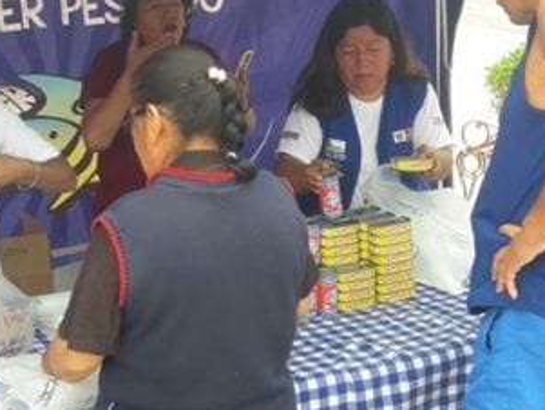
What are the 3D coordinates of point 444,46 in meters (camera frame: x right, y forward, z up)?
(0.74, 4.96, 0.68)

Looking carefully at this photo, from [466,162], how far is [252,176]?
386cm

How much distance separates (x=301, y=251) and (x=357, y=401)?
0.61m

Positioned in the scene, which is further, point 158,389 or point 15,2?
point 15,2

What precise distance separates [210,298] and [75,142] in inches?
96.3

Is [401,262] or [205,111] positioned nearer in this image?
[205,111]

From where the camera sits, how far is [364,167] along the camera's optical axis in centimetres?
347

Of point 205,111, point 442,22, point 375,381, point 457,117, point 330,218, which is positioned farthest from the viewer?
point 457,117

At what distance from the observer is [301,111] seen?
138 inches

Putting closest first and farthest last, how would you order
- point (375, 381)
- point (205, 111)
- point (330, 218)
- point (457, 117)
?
point (205, 111)
point (375, 381)
point (330, 218)
point (457, 117)

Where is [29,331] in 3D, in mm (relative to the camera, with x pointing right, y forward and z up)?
(-535, 2556, -277)

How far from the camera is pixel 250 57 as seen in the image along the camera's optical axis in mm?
4498

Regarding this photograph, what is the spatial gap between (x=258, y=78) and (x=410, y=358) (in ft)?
7.16

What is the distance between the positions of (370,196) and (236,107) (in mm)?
1291

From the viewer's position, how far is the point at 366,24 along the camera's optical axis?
3.53 metres

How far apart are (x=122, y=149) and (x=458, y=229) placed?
110cm

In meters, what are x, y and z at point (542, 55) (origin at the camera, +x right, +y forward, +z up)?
(0.51, 2.20, 0.29)

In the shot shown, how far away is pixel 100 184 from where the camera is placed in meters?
3.63

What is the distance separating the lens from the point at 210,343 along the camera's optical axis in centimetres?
188

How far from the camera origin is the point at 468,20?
51.3 ft

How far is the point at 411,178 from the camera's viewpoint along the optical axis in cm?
316

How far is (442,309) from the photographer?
9.37 feet

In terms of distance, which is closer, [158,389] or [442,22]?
[158,389]
